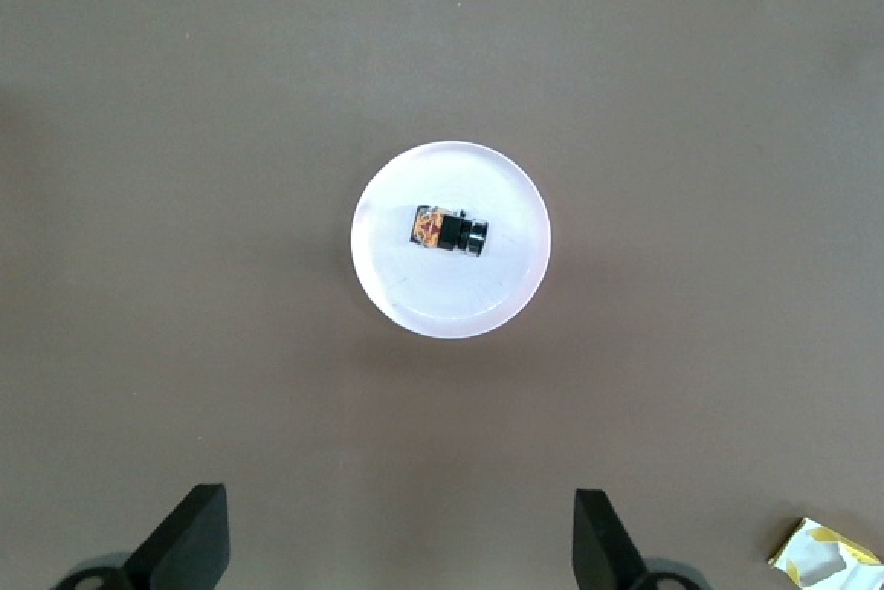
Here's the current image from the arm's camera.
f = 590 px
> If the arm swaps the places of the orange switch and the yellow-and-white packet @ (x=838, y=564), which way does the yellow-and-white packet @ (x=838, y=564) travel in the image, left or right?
left
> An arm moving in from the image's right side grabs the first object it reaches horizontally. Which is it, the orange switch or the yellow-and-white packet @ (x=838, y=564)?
the yellow-and-white packet
